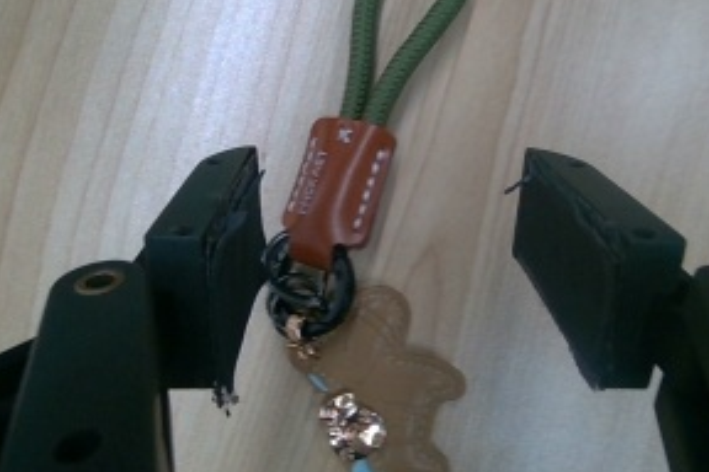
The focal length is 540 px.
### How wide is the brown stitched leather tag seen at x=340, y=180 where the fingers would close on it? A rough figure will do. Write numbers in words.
One inch.

